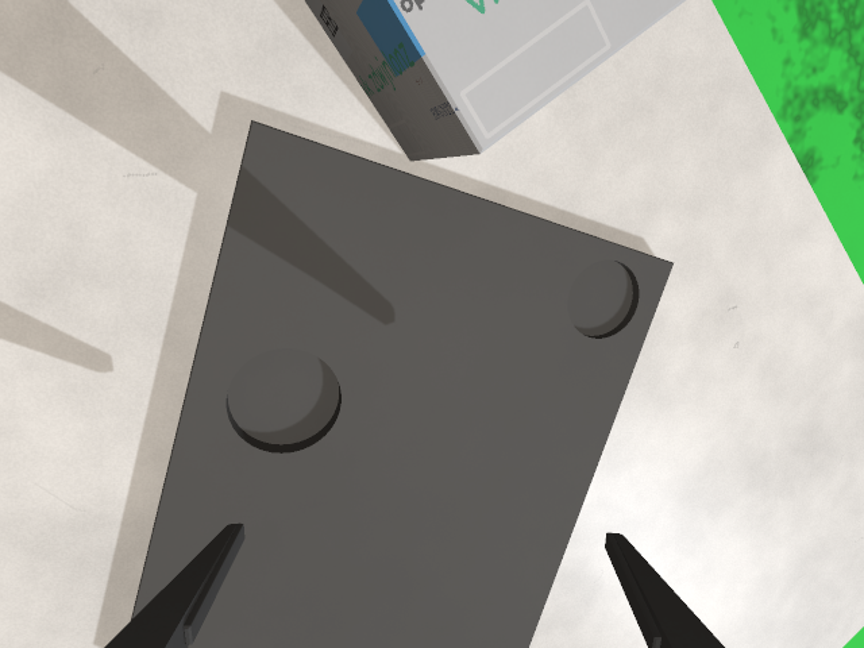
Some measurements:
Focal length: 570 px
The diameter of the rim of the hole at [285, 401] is 3.6 cm.
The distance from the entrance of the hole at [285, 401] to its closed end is 0.7 cm.
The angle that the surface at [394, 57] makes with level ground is 90°.
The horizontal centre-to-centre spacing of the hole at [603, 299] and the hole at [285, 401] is 11.7 cm.
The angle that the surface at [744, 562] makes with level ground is 0°.
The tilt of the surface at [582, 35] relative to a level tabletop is 0°.
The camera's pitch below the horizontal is 69°.
